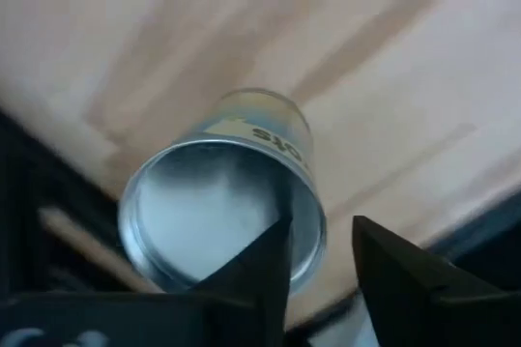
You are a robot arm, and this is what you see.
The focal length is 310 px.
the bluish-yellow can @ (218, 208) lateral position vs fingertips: left: 4 centimeters
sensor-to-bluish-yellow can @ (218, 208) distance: 12 centimeters
